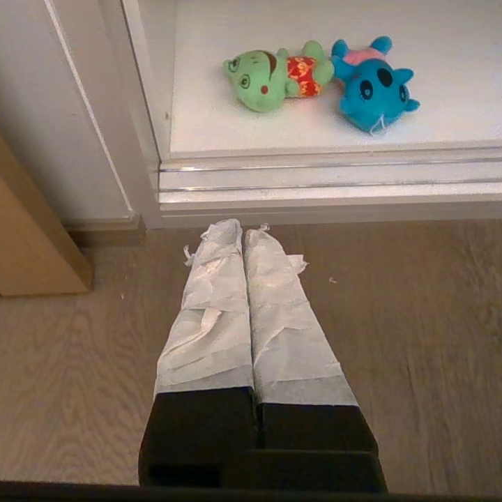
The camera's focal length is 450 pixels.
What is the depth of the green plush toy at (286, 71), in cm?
82.7
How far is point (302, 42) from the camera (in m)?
0.916
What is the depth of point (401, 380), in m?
0.703
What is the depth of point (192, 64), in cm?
91.7
